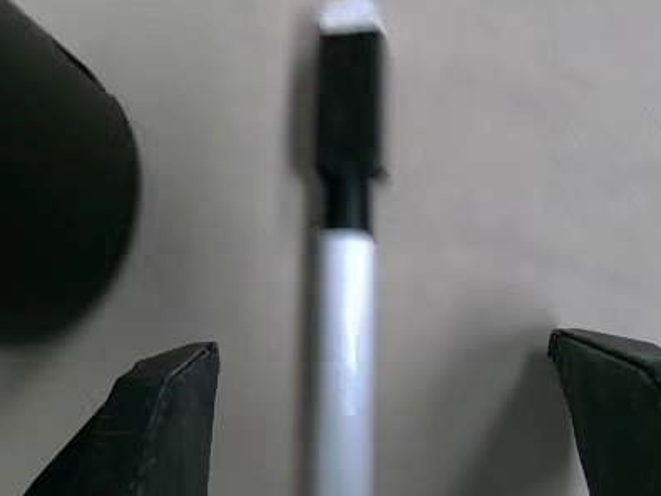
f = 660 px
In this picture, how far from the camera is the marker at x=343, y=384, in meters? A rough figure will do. 0.11
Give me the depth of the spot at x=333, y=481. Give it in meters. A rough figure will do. 0.11
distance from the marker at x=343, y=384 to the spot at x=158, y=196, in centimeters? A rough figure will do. 5
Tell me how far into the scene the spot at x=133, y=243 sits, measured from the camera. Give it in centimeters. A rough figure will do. 13
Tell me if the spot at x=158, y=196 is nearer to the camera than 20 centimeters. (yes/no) yes
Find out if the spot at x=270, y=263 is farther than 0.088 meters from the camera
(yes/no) yes
